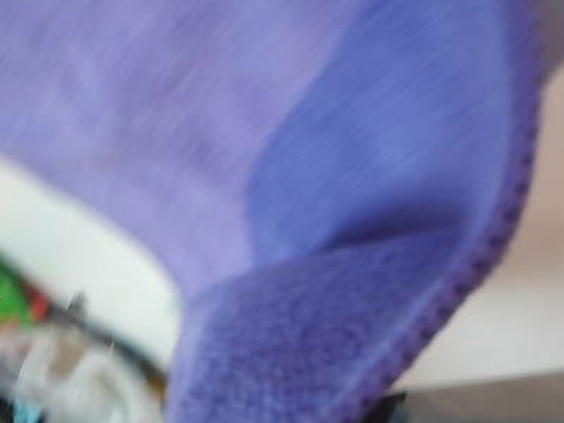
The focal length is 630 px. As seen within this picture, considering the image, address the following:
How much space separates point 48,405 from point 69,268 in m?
0.314

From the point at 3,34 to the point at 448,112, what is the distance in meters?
0.150

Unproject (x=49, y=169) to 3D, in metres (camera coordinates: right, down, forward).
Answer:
(-0.106, -0.019, 0.284)

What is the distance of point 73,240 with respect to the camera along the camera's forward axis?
1.537 ft

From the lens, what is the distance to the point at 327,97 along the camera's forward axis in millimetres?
151

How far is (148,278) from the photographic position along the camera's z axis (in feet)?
1.431

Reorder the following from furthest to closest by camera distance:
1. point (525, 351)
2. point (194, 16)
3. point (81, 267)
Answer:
1. point (81, 267)
2. point (525, 351)
3. point (194, 16)

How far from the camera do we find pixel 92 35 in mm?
179

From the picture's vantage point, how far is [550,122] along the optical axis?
0.129 meters

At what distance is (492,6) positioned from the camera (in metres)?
0.109

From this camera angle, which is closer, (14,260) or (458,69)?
(458,69)

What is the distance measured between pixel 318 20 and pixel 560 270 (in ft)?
0.301

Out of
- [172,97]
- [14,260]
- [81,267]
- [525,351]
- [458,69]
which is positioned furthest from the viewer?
[14,260]

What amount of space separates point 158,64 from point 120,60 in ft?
0.047

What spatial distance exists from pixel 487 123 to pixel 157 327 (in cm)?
50.4

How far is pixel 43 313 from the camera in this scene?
2.745 feet

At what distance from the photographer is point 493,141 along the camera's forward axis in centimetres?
12.6

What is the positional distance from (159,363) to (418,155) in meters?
0.717

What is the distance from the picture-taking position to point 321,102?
0.153 m

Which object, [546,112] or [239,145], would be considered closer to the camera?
[546,112]

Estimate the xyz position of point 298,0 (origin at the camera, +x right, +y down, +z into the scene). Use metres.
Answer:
(0.003, -0.043, 0.133)

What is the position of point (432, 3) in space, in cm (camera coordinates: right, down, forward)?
(2.6, -3.7, 11.6)

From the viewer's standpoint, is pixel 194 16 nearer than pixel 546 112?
No
